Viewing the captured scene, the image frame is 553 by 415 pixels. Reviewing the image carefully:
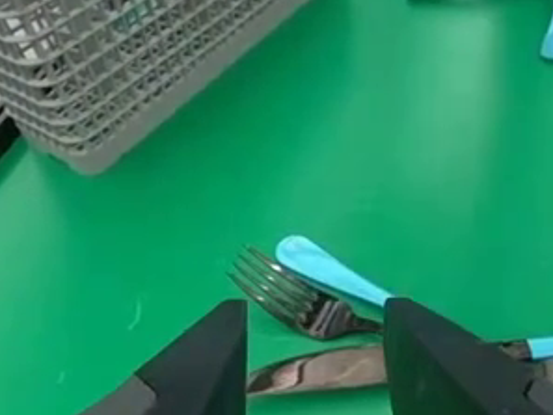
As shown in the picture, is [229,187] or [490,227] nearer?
[490,227]

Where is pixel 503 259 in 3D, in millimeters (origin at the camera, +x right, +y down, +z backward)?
(116, 27, -308)

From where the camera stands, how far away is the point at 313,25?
1.594 feet

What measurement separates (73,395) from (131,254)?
0.290ft

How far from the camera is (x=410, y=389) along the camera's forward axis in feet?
0.298

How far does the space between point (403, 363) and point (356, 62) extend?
1.228 ft

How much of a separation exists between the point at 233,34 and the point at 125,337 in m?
0.248

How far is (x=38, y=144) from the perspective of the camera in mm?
420

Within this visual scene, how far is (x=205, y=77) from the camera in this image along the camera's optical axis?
446 millimetres

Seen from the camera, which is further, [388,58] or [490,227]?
[388,58]

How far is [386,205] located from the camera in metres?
0.346

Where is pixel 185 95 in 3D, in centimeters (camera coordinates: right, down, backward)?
(-6.6, -8.0, -43.7)

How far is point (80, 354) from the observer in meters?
0.308

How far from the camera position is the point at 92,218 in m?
0.376

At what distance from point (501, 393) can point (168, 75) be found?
377 mm

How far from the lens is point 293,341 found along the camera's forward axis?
29.4cm

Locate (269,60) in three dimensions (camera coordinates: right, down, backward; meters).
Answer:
(-0.006, -0.112, -0.463)

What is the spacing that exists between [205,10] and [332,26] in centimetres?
11.0

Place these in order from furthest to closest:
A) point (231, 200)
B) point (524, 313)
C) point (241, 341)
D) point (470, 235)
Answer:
point (231, 200) → point (470, 235) → point (524, 313) → point (241, 341)

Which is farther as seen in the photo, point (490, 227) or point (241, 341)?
point (490, 227)

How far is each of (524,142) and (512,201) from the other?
0.050 metres

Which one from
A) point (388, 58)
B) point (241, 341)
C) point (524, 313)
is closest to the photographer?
point (241, 341)

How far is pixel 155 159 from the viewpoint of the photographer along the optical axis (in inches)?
15.92
